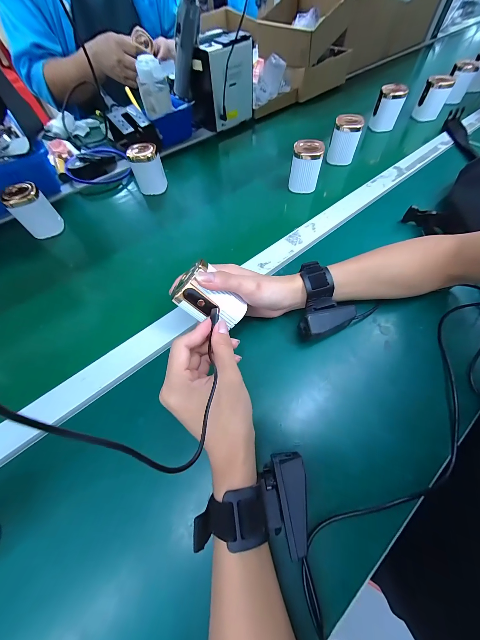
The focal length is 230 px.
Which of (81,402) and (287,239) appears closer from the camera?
(81,402)

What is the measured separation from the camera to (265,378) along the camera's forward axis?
30.8 cm

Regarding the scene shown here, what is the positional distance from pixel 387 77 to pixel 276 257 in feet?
3.152

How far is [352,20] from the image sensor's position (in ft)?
1.970

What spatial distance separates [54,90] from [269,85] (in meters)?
0.629

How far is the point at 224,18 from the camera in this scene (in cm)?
101.2

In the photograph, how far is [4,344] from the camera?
0.412 m

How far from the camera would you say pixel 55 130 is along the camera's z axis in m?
0.599

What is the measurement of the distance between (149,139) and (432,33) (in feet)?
3.895

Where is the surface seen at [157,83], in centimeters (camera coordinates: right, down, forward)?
(-17.5, -50.0, 49.3)

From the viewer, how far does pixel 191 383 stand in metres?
0.195

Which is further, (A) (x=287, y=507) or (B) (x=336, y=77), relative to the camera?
(B) (x=336, y=77)

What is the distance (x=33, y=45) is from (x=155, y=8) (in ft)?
1.254

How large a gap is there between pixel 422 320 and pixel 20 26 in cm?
120.5

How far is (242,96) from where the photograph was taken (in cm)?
57.1

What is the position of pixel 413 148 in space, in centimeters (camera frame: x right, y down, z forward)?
(48.4, -47.9, 64.9)

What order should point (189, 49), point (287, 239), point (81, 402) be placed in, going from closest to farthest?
point (81, 402), point (287, 239), point (189, 49)

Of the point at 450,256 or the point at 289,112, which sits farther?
the point at 289,112

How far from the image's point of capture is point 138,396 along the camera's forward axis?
291 mm

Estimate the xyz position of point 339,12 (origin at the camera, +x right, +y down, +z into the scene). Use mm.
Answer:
(246, -757, 573)

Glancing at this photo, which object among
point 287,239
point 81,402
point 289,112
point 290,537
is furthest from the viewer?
point 289,112

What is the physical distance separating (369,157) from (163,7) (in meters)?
0.823

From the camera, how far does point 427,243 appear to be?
0.968 feet
